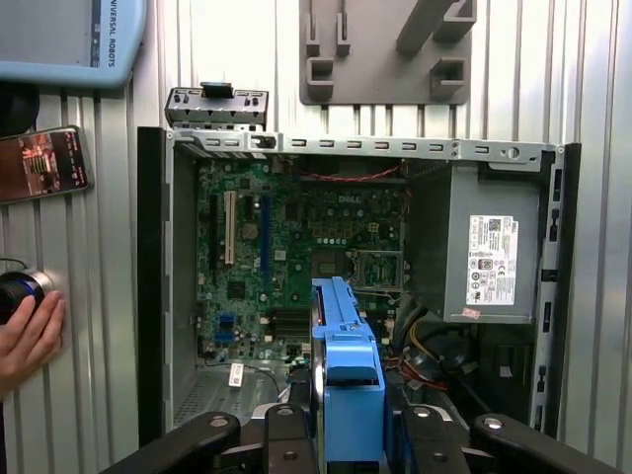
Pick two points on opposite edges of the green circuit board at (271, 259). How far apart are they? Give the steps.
Physical size: about 24.7 cm
Endpoints: (197, 259), (403, 259)
Size in the image = 403 - 197 = 206 px
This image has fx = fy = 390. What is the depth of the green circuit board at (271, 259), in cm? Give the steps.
Distance = focal length * physical size / size in the image = 390 * 24.7 / 206 = 46.8 cm
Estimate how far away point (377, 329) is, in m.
0.48
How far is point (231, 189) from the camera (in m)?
0.47
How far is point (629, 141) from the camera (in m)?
0.48
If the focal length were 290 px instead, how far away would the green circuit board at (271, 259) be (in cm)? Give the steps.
Distance = focal length * physical size / size in the image = 290 * 24.7 / 206 = 34.8 cm
